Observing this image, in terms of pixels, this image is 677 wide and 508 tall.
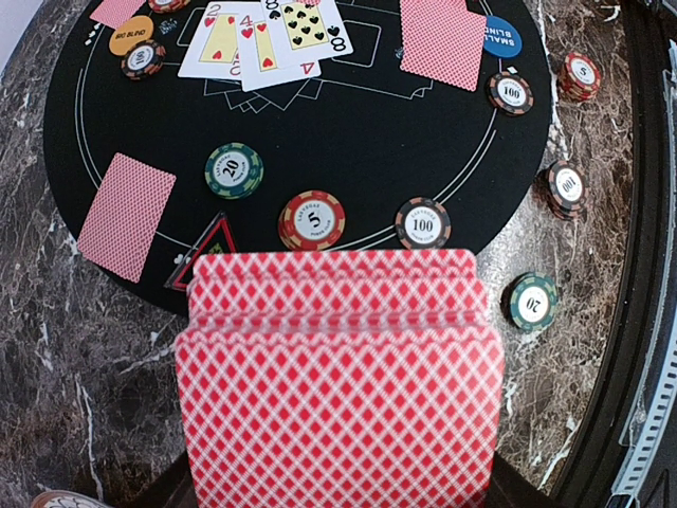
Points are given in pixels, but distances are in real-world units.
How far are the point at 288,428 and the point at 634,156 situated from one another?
1.219 ft

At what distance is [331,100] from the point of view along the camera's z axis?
25.8cm

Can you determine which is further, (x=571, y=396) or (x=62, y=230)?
(x=62, y=230)

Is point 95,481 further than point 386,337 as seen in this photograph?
Yes

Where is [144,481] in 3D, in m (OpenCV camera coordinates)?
(-0.159, 0.194, 0.243)

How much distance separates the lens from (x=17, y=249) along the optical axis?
0.261 metres

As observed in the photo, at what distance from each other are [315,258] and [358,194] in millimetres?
186

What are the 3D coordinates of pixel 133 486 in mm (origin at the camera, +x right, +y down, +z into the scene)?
(-172, 202, 242)

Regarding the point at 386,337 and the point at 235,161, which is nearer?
the point at 386,337

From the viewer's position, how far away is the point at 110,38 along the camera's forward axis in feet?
0.890

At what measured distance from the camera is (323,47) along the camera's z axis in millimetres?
262

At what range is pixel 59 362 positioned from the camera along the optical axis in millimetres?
251

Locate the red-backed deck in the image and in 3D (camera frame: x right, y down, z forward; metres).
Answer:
(339,392), at (0.002, 0.024, 0.062)

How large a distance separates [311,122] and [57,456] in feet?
1.266

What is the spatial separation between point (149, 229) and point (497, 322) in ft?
0.887

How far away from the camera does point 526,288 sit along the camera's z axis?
0.775 feet

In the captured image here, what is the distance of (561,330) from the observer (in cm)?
24.2

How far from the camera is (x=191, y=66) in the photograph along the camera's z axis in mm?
265
